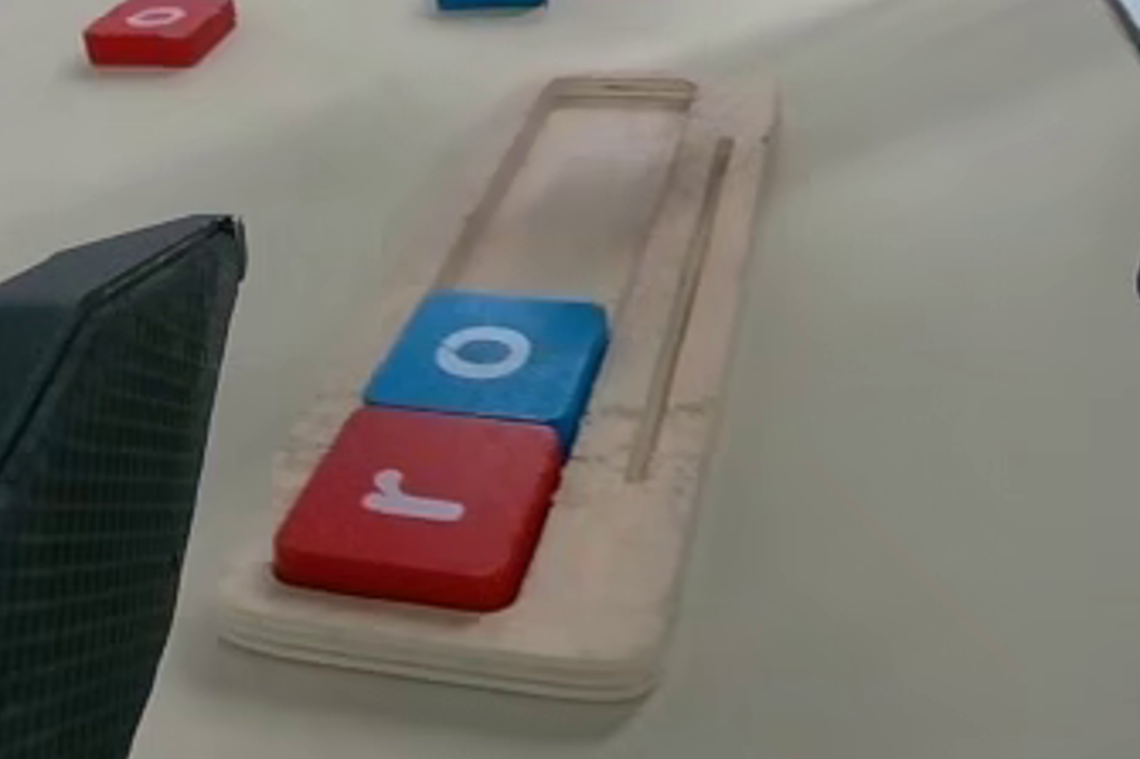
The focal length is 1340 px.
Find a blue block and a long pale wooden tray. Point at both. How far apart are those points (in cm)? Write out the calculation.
Blue block: at (518, 359), depth ≈ 19.5 cm
Long pale wooden tray: at (617, 199), depth ≈ 25.1 cm
Offset in the image plane ≈ 2.8 cm
Depth offset = 25.1 − 19.5 = 5.6 cm
Total distance = √(offset in the image plane² + depth offset²) = √(2.8² + 5.6²) = 6.3 cm
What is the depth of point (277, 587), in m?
0.164
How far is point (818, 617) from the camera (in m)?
0.161
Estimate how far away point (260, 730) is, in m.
0.151
